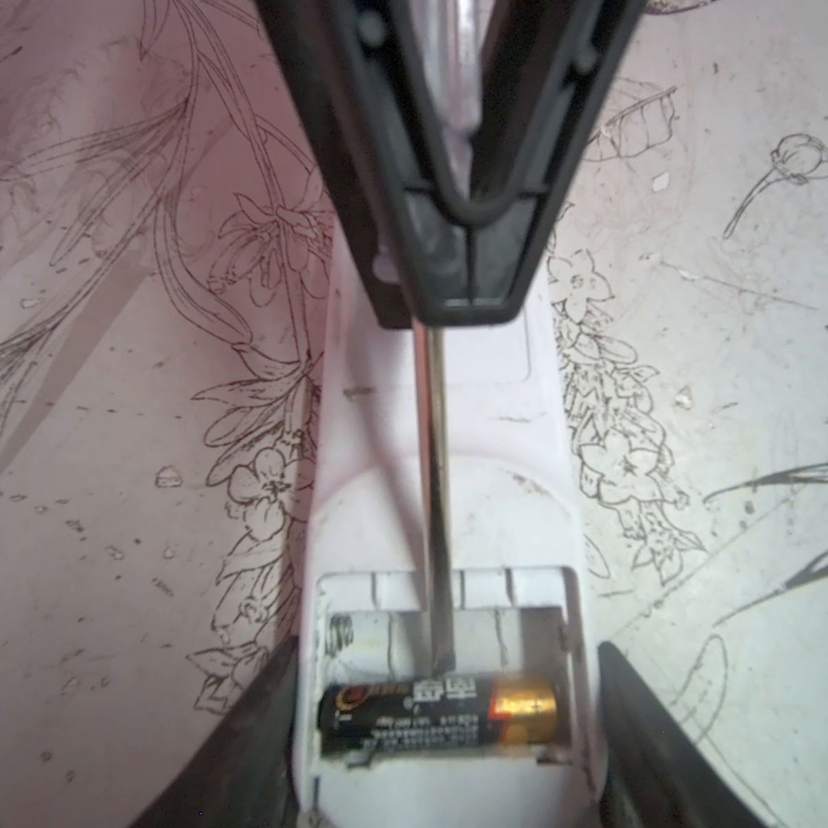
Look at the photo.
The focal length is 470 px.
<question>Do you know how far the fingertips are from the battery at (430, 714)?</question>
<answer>1.1cm</answer>
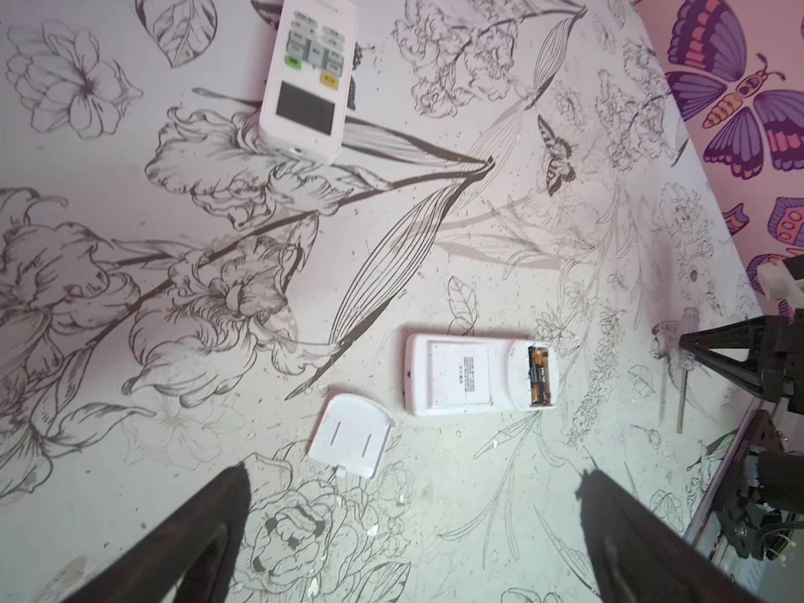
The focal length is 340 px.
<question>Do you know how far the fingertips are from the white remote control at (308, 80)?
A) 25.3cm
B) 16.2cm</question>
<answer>A)</answer>
